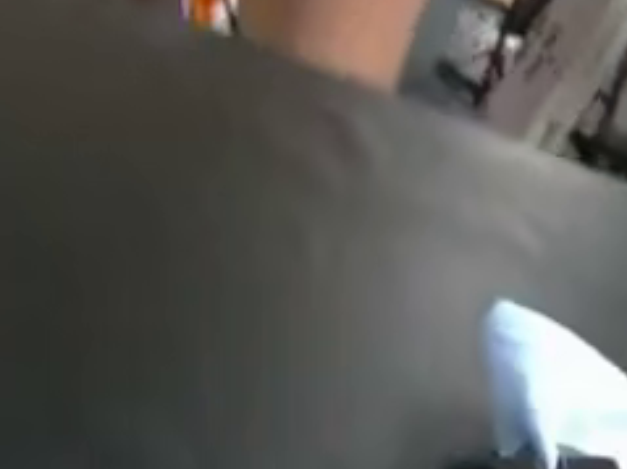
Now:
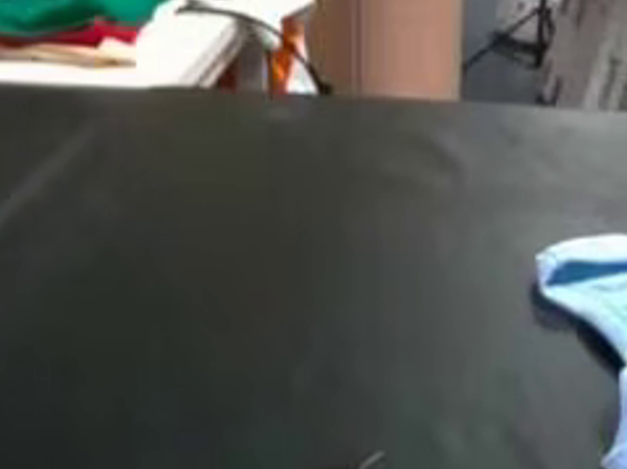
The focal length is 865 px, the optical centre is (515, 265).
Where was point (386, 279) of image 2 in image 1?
[218, 275]
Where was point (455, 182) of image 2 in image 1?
[355, 178]
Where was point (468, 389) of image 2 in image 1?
out of view
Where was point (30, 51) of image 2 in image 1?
out of view
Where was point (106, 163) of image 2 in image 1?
out of view
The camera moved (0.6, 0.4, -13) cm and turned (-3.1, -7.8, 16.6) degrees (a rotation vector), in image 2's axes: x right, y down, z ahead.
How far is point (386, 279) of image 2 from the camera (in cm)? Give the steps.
In image 1: (218, 275)
Lens distortion: small
Corrected for the turn = (218, 275) rotated by (3.1, 7.8, -16.6) degrees = (351, 294)
Shift in x = 351 − 386 = -35 px
Pixels from centre = 351 − 515 = -164 px
Depth = (focal length × move right − pixels from centre × move ahead) ÷ shift = (865 × 0.6 − (-164) × (-13)) ÷ (-35) = (519 − 2132) ÷ (-35) = -1613 ÷ (-35) = 46.1 cm
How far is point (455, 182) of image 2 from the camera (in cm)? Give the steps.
In image 1: (355, 178)
Lens distortion: small
Corrected for the turn = (355, 178) rotated by (3.1, 7.8, -16.6) degrees = (448, 165)
Shift in y = 165 − 182 = -17 px
Pixels from centre = 165 − 265 = -100 px
Depth = (focal length × move down − pixels from centre × move ahead) ÷ shift = (865 × 0.4 − (-100) × (-13)) ÷ (-17) = (346 − 1300) ÷ (-17) = -954 ÷ (-17) = 56.1 cm
